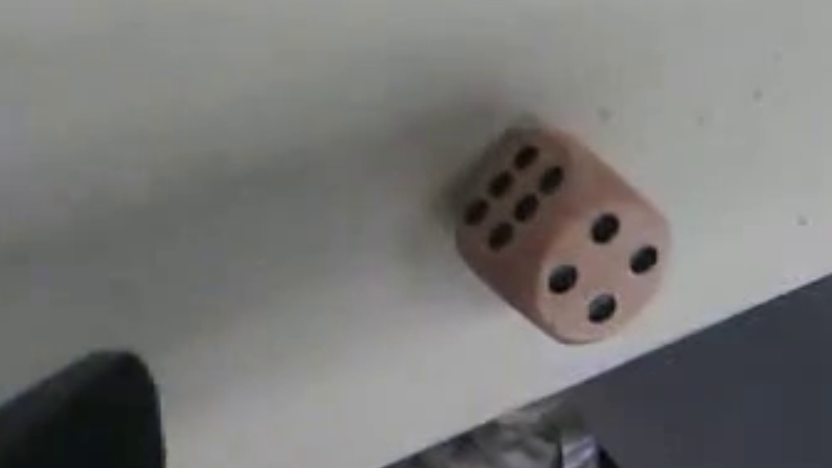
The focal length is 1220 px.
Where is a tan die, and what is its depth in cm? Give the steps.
Pixel: (560, 231)
Edges: (474, 164), (643, 305)
Span in the image = √((643 - 474)² + (305 - 164)²) = 220 px
Physical span ≈ 4.0 cm
Distance from the camera = focal length · physical span / span in the image = 1220 · 4.0 / 220 = 22.2 cm
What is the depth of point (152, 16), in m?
0.189
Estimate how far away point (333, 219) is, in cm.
21.7
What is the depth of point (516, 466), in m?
1.053
